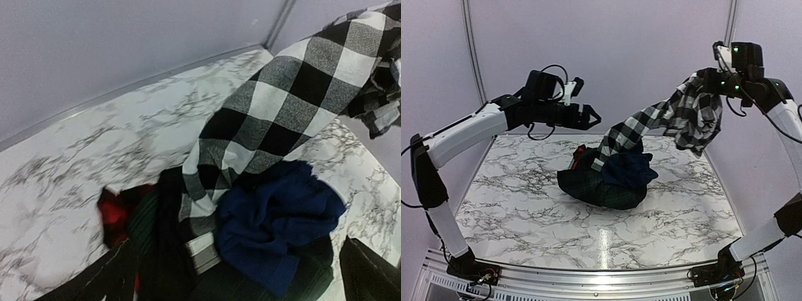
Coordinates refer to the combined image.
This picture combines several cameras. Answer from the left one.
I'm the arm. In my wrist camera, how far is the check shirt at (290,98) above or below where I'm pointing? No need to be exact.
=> 0.02 m up
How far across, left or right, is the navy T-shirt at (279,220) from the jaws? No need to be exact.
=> 0.06 m to the right
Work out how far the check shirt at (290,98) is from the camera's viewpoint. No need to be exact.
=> Roughly 0.22 m
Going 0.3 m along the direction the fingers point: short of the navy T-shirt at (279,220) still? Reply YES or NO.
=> NO
